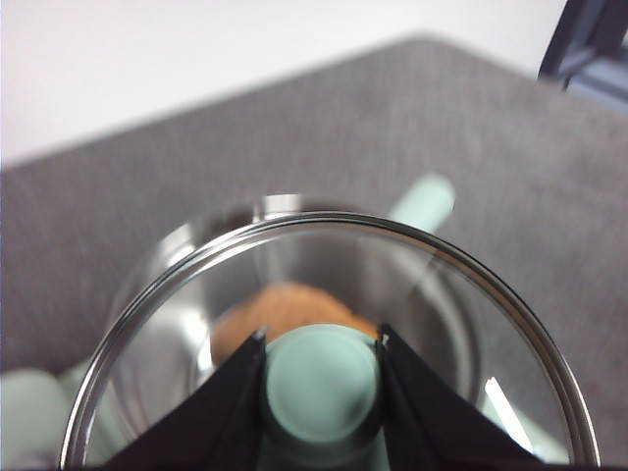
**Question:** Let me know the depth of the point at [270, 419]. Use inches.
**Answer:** 3.7 inches

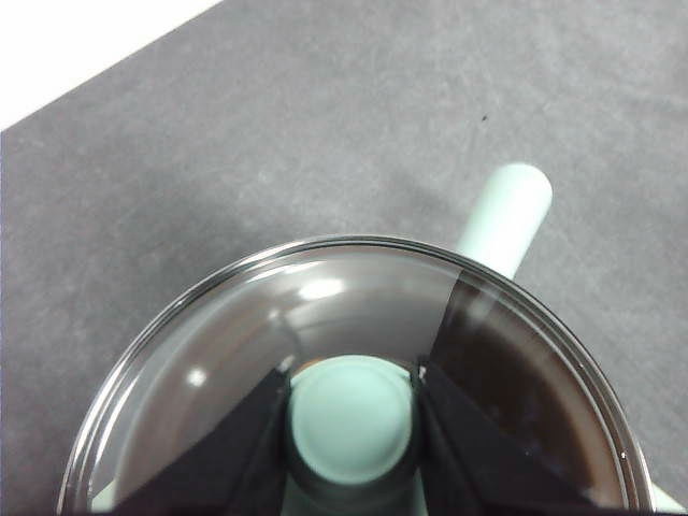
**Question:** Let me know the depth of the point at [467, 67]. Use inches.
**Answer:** 17.3 inches

